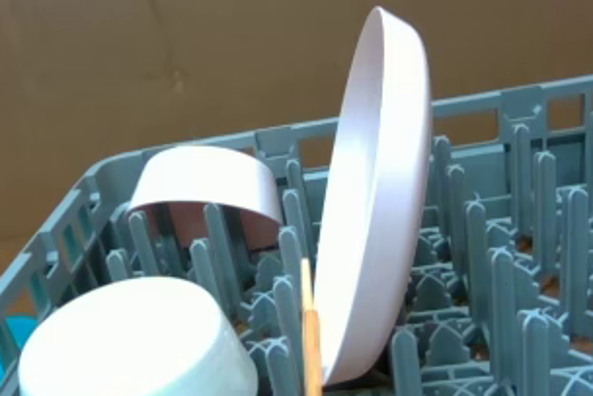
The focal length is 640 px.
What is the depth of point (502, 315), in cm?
30.7
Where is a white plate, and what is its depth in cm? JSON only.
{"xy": [379, 164], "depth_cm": 22.6}
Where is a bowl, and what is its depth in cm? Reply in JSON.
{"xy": [135, 369], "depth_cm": 27.5}
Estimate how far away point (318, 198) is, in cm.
50.9
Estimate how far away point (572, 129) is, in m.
0.472
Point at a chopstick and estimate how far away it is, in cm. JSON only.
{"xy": [315, 395], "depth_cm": 27.8}
